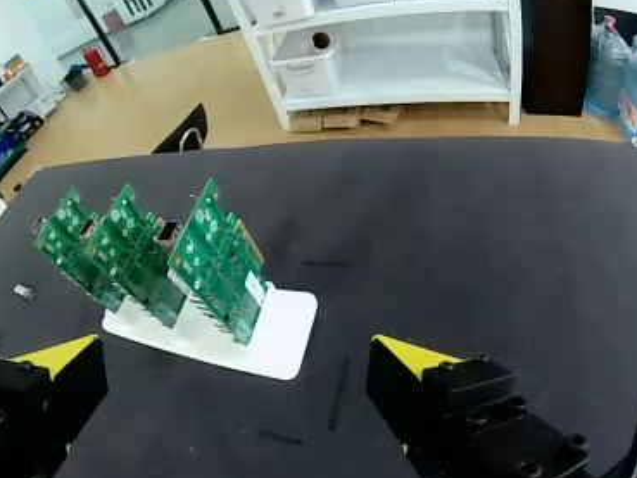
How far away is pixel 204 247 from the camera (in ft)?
0.687

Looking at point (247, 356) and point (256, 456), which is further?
point (247, 356)

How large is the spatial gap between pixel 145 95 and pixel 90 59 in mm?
1635

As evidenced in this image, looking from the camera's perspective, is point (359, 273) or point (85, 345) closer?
point (85, 345)

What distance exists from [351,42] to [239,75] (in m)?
0.953

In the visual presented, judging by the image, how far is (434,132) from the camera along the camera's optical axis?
4.891ft

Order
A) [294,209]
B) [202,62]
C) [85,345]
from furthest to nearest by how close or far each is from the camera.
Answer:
1. [202,62]
2. [294,209]
3. [85,345]

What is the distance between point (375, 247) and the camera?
0.335m

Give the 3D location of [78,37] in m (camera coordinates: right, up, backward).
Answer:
(-2.761, 2.425, -3.147)

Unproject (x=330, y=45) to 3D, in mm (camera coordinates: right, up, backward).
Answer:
(77, 793, -1362)

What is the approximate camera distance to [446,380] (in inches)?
2.93

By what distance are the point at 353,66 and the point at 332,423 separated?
174.3cm

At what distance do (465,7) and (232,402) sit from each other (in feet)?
4.625

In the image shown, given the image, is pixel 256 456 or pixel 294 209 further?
pixel 294 209

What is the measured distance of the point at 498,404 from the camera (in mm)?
70

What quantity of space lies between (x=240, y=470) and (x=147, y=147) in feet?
7.064

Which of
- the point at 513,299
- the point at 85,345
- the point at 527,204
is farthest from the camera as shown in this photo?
the point at 527,204

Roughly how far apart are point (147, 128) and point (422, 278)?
92.23 inches

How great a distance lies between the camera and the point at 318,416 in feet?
0.823

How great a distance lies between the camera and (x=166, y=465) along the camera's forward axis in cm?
24.1

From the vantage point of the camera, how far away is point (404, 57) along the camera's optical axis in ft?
5.328

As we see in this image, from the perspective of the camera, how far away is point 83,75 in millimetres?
3355

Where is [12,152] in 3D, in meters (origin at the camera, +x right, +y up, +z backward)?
(-2.931, 0.818, -2.550)
